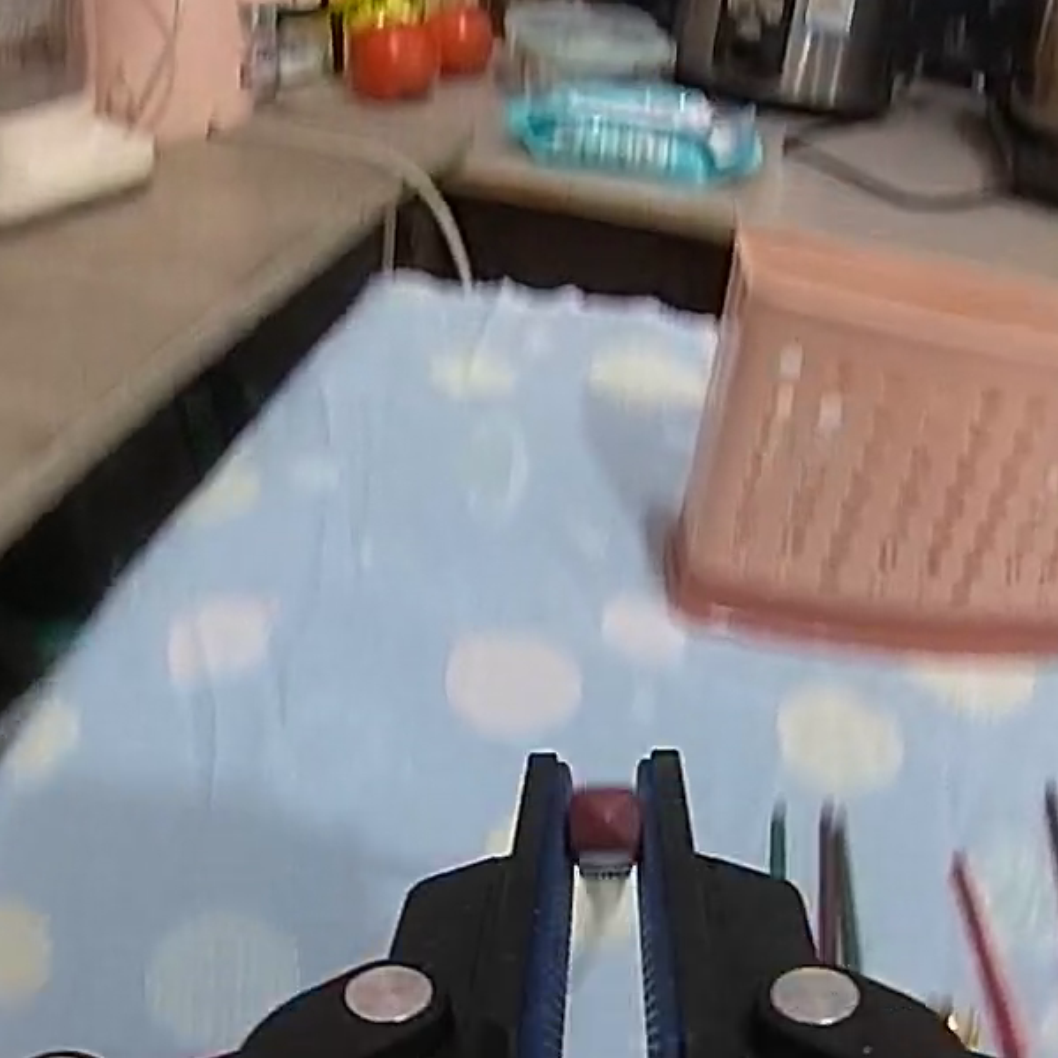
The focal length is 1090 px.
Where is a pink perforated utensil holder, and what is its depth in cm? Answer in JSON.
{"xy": [929, 449], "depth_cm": 38.7}
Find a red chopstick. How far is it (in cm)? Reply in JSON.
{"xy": [977, 937], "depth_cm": 32.6}
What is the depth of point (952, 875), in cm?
34.6
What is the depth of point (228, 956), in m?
0.29
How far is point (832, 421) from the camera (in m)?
0.39
